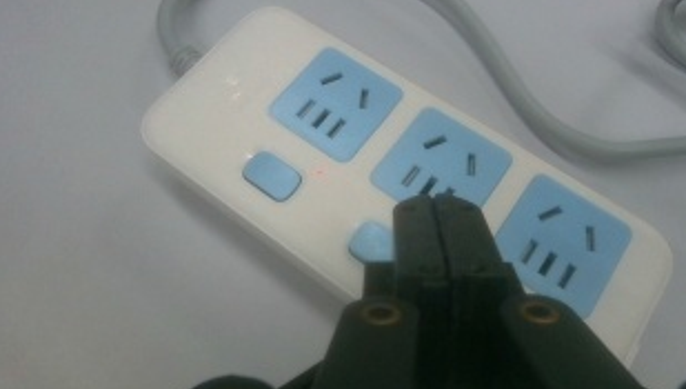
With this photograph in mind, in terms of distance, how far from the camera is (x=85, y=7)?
225mm

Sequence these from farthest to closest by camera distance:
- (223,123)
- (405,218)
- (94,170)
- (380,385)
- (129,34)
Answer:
(129,34) > (94,170) > (223,123) > (405,218) > (380,385)

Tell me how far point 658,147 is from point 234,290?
16.4cm

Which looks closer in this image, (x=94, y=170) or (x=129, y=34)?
(x=94, y=170)

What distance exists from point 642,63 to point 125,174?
21.6 centimetres

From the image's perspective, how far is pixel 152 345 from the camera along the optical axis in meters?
0.167

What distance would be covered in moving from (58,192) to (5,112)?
0.046 metres

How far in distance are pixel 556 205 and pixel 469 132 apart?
0.036 m

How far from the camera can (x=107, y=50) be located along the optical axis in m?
0.215

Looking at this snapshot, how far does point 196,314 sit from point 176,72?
0.296ft

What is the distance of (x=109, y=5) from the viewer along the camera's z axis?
22.5cm

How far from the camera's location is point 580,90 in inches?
7.56

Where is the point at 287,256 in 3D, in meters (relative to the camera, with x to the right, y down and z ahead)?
(-0.017, 0.020, 0.156)

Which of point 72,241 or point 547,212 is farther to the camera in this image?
point 72,241

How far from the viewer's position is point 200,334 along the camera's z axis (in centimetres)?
16.7

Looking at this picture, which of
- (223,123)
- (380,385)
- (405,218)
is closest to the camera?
(380,385)

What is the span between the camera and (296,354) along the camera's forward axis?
0.162 m

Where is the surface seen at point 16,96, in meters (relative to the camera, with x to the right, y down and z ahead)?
(-0.131, -0.040, 0.209)

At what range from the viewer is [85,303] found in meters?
0.174

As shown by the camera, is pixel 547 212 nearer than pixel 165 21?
Yes

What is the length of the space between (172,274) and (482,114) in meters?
0.132

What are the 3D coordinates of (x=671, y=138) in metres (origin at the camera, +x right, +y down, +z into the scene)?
(0.125, -0.021, 0.171)

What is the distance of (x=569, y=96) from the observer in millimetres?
191
